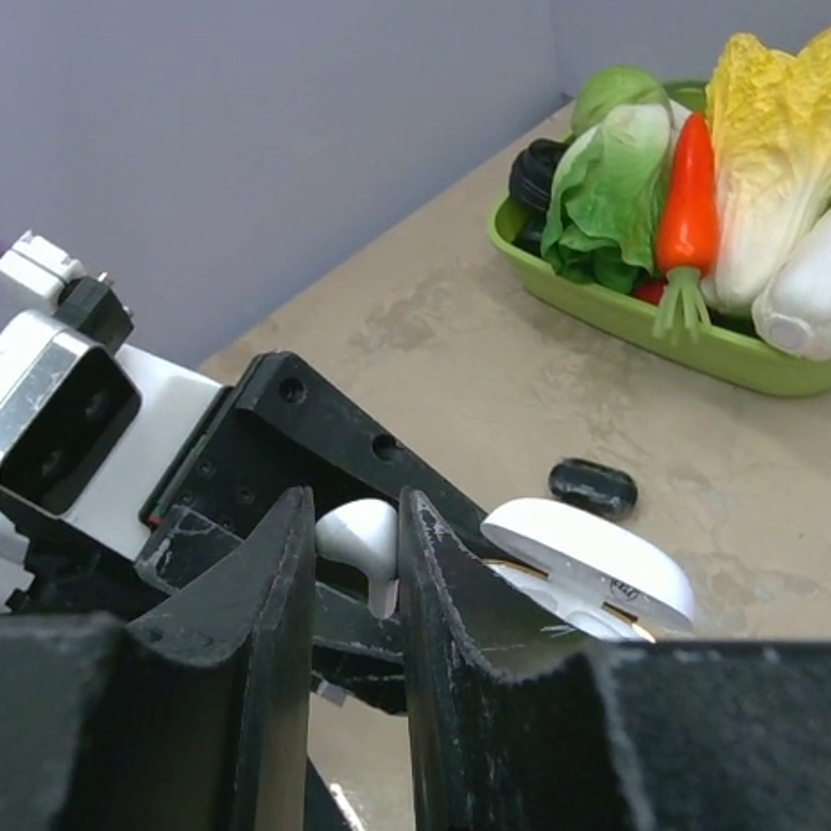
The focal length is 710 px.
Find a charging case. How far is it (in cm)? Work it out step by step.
Location: (604, 579)
Endpoints: (484, 520), (692, 624)
Apparent size = sqrt((692 - 484)^2 + (624 - 520)^2) = 233 px
True size: about 5.3 cm
Distance from the camera = focal length * true size / apparent size = 710 * 5.3 / 233 = 16.2 cm
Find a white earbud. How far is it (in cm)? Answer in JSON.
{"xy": [357, 534], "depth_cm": 14.2}
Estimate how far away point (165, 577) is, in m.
0.182
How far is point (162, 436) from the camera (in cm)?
20.8
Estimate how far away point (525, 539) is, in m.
0.168
